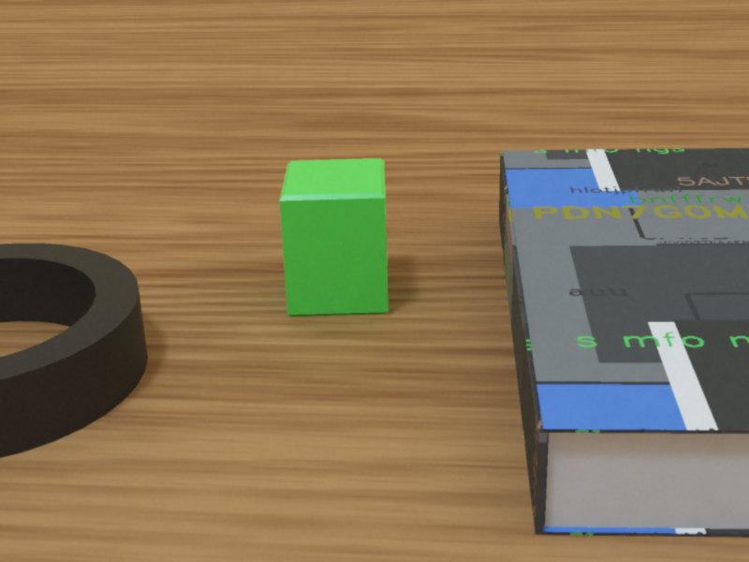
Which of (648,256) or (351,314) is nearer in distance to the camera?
(648,256)

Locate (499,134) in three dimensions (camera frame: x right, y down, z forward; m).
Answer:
(0.064, -0.074, 0.564)

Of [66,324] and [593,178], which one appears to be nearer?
[66,324]

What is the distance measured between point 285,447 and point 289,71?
42.6 cm

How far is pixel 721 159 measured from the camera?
0.426 metres

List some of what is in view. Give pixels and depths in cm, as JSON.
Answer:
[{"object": "block", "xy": [334, 237], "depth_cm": 36.9}]

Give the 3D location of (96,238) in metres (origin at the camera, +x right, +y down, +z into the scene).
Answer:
(-0.113, -0.017, 0.453)

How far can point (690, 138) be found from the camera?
0.549m

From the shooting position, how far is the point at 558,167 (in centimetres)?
42.4

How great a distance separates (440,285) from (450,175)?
0.119 metres

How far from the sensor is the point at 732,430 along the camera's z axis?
255 millimetres

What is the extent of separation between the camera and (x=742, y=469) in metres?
0.261

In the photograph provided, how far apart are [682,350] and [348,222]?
4.86 inches

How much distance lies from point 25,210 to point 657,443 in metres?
0.322

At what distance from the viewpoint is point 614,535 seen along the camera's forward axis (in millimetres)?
269

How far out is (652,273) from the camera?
0.333m

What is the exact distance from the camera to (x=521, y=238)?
36.1 cm
